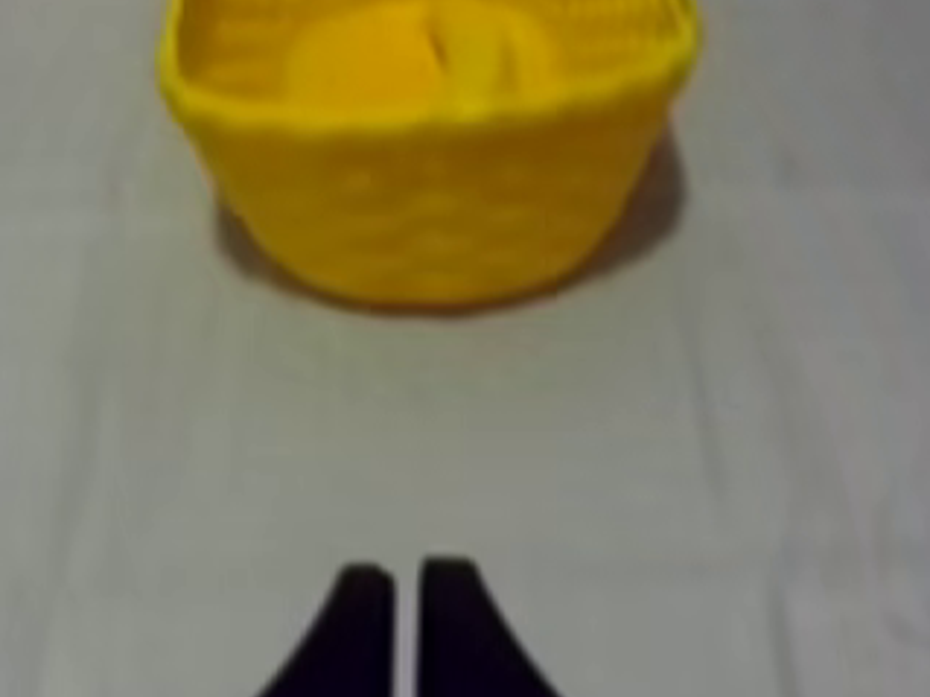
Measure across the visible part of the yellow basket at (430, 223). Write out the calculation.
True span ≈ 16.8 cm
Opposite edges: (158, 75), (686, 75)
Apparent span = 686 - 158 = 528 px
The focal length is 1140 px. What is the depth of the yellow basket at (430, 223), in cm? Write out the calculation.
Distance from the camera = focal length × true span / apparent span = 1140 × 16.8 / 528 = 36.3 cm
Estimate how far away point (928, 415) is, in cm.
39.0
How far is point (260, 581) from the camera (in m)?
0.359
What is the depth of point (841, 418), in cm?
39.0
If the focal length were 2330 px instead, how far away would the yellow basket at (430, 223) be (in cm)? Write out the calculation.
Distance from the camera = focal length × true span / apparent span = 2330 × 16.8 / 528 = 74.1 cm
